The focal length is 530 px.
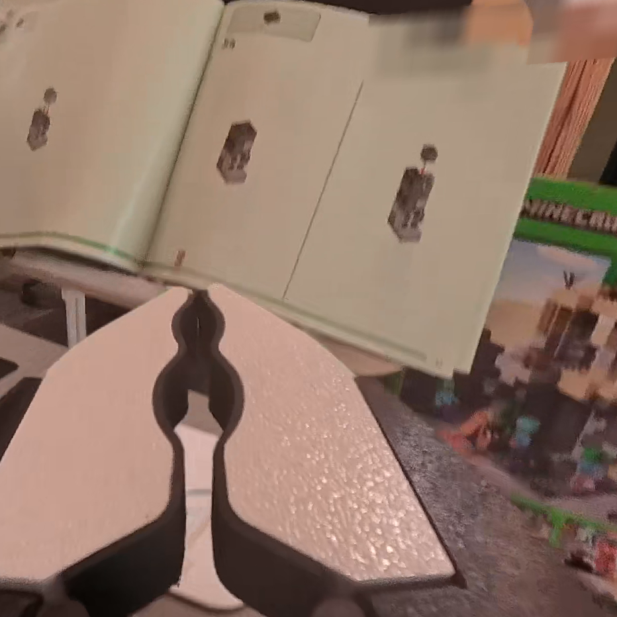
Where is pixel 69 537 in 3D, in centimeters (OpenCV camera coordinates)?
(-3.1, 2.9, 6.2)

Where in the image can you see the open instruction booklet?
(216, 168)

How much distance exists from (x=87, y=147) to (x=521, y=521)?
0.29 m

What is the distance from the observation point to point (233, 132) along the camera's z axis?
0.993 feet

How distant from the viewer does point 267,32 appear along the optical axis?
12.36 inches

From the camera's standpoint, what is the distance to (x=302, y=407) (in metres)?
0.09

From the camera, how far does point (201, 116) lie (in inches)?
12.38

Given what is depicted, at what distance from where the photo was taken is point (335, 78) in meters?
0.31

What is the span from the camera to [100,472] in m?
0.07

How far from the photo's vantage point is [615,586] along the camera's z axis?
404 millimetres

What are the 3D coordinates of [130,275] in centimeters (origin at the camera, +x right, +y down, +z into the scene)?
(-11.1, -2.0, 30.5)

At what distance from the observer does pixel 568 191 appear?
0.36 metres
